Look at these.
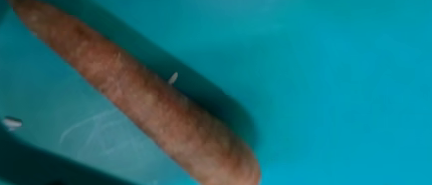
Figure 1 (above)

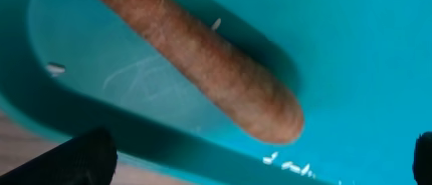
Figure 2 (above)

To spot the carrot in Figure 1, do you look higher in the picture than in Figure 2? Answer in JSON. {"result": "no"}
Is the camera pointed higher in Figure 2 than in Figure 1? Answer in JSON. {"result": "no"}
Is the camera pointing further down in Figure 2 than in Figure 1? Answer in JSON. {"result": "yes"}
